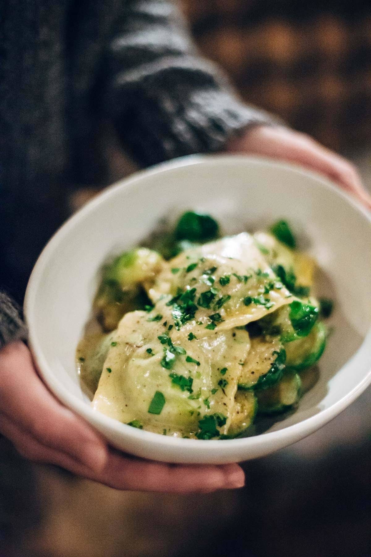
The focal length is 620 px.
Measured along its longest side, the brussels sprout located at (124, 285) is about 2.0 inches.
The brussels sprout located at (124, 285) has a width of 1.2 inches.
A grasp on the ravioli located at (170, 376) requires a jaw opening of about 2.7 inches.
Taking depth into account, the brussels sprout located at (124, 285) and the ravioli located at (170, 376) are 3.2 inches apart.
